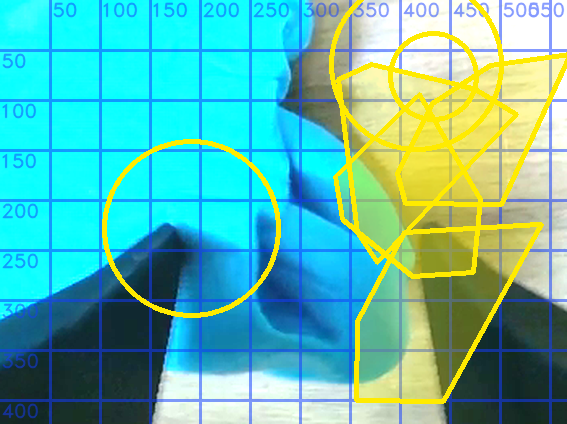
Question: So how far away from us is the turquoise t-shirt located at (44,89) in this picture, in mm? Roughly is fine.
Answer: Approximately 155 mm.

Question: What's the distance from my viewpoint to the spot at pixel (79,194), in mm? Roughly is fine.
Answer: Approximately 146 mm.

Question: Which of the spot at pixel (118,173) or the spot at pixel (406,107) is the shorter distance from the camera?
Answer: The spot at pixel (118,173).

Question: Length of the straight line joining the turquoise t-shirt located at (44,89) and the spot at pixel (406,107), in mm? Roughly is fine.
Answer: Approximately 96 mm.

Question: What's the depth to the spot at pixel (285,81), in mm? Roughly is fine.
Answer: Approximately 153 mm.

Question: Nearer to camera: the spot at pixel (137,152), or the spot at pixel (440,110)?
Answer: The spot at pixel (137,152).

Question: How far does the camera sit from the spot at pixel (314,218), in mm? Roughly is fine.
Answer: Approximately 148 mm.

